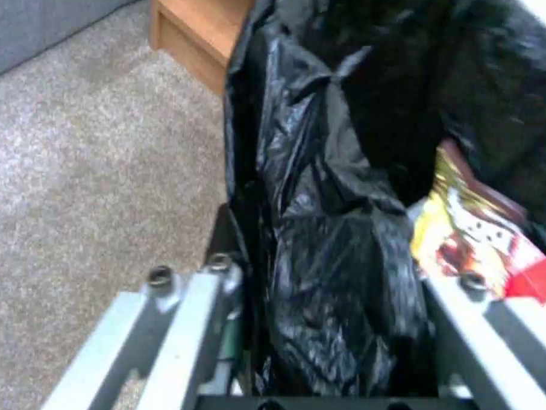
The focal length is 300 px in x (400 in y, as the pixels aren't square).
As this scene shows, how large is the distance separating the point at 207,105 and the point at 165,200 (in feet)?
0.521

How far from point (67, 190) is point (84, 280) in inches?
3.54

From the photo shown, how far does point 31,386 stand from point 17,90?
27.8cm

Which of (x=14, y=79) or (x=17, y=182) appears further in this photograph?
(x=14, y=79)

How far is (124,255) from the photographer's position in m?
0.330

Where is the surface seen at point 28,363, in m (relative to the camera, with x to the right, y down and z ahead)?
(-0.218, 0.106, 0.258)

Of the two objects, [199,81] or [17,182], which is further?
[199,81]

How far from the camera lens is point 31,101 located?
368mm

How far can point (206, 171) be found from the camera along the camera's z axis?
423 millimetres

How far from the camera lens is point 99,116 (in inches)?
15.67

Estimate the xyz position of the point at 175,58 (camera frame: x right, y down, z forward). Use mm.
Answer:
(-168, -189, 501)

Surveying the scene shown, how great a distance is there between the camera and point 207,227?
1.257ft

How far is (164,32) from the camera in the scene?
485mm

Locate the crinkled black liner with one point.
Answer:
(340, 272)

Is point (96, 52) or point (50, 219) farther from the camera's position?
point (96, 52)

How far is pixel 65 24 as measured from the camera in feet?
1.369

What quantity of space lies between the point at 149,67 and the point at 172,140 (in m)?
0.121

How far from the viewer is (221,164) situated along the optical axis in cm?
43.7
